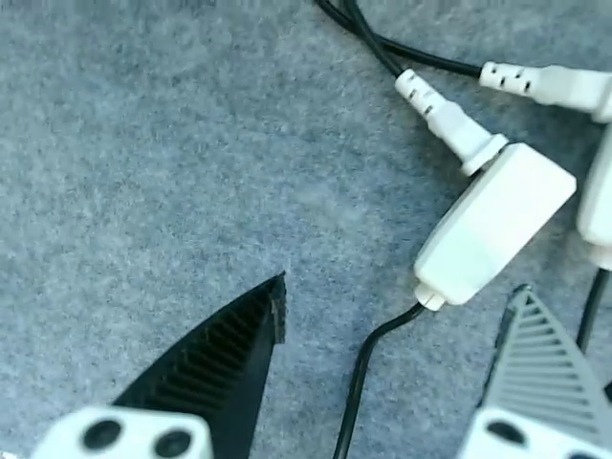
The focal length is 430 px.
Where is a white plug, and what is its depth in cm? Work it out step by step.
Position in the image: (507, 206)
Edge pixels: (418, 300), (549, 159)
Size in the image = sqrt((549 - 418)^2 + (300 - 159)^2) = 192 px
True size: about 6.0 cm
Distance from the camera = focal length * true size / size in the image = 430 * 6.0 / 192 = 13.4 cm
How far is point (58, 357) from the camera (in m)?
0.217
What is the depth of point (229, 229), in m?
0.188
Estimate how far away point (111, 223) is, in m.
0.202
